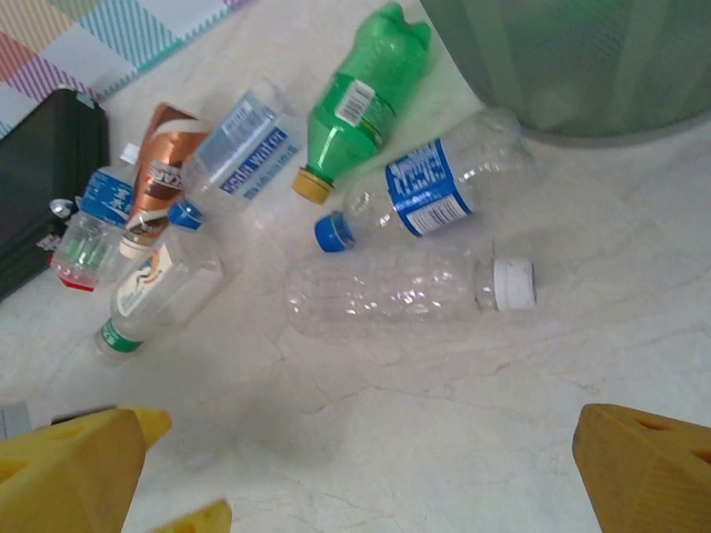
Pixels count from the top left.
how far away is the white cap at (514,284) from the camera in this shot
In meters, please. approximately 0.245m
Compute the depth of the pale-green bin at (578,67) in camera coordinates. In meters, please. approximately 0.207m
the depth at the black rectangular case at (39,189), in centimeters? approximately 50.7cm
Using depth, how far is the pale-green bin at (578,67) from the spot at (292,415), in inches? approximately 11.7in
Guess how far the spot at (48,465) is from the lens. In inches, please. approximately 2.6in
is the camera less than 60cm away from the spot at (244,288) yep
